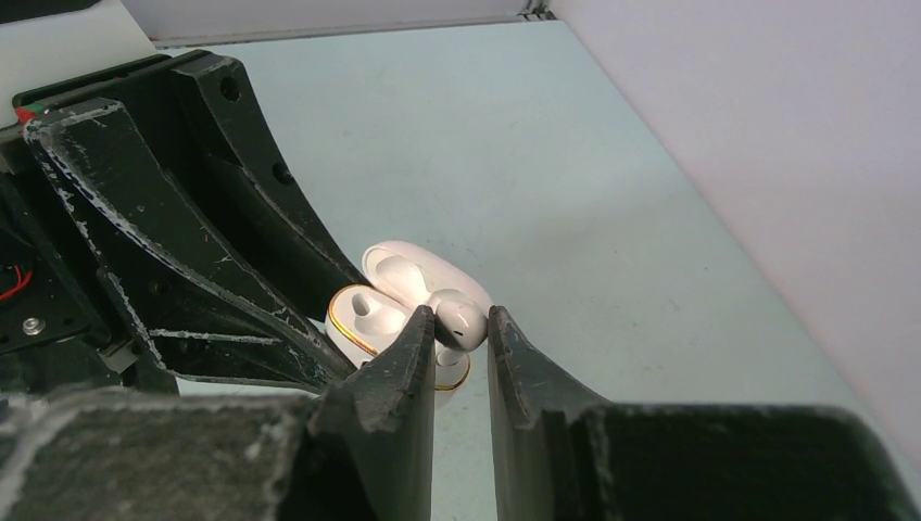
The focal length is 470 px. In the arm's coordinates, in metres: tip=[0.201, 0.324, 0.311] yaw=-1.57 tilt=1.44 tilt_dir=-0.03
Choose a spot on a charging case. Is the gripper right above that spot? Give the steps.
Charging case: pixel (369, 312)
Going straight down, the gripper lands at: (462, 317)
Gap right in the image ~ -0.028 m
Gap up in the image ~ 0.008 m
Image right, in the arm's axes = (cos(yaw), sin(yaw)) = (cos(-1.57), sin(-1.57)) = (0.001, -1.000)
Image up, in the arm's axes = (-sin(yaw), cos(yaw)) = (1.000, 0.001)
Move = gap right * image right + gap up * image up = -0.028 * (0.001, -1.000) + 0.008 * (1.000, 0.001) = (0.008, 0.028) m
New position = tip + move = (0.201, 0.324) + (0.008, 0.028) = (0.209, 0.352) m
Length of the move = sqrt(0.008**2 + 0.028**2) = 0.029 m
Lined up (within 0.02 m)? 0.029 >= 0.02, so no
